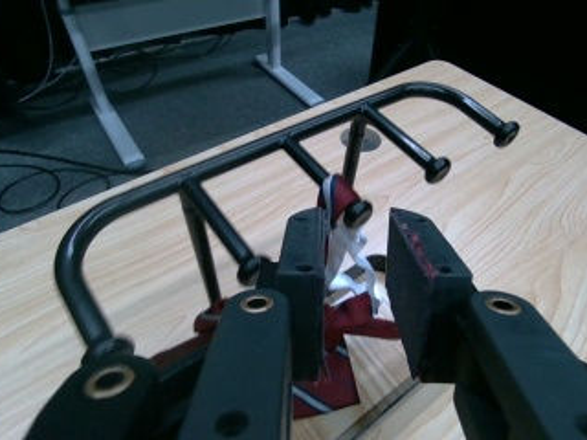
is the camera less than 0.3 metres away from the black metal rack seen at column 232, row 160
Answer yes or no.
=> yes
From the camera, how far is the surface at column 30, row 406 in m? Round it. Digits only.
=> 0.28
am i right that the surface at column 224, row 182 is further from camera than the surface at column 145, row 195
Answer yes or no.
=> yes
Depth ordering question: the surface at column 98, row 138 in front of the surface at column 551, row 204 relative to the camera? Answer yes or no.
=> no
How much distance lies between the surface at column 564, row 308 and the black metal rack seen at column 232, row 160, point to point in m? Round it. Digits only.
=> 0.32
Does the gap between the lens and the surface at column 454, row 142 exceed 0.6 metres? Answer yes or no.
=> no
